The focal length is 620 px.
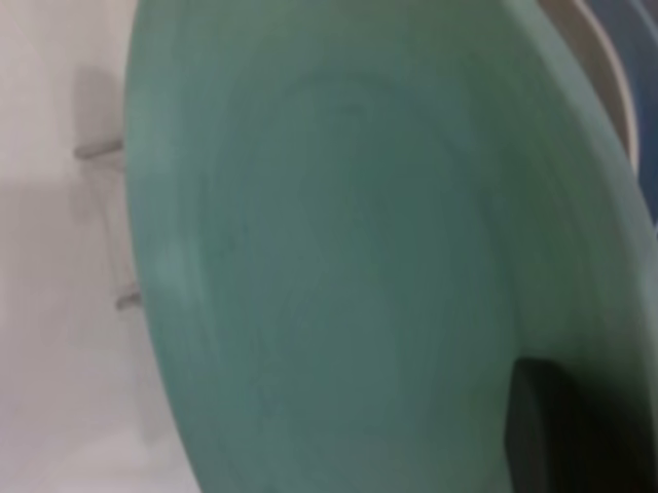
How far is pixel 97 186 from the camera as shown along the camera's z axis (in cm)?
34.3

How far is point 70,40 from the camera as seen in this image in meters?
0.330

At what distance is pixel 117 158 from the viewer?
348 mm

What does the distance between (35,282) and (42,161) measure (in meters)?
0.064

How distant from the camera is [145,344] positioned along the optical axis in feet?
1.198

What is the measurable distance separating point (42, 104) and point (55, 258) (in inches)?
3.17

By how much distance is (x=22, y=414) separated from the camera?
0.333m

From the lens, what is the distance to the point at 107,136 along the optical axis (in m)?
0.344

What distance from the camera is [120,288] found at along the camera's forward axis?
1.164ft

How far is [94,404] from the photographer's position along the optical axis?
35.2 cm

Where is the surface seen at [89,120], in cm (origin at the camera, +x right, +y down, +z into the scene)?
(-12.6, -7.1, 33.9)

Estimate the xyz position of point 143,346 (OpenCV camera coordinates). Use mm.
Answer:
(-104, 55, 364)

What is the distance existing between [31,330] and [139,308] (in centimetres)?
5.7

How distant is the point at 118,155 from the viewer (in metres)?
0.348

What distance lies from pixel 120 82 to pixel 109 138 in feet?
0.102

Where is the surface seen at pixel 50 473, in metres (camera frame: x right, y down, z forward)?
(-0.148, 0.121, 0.343)

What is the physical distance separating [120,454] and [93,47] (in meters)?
0.228
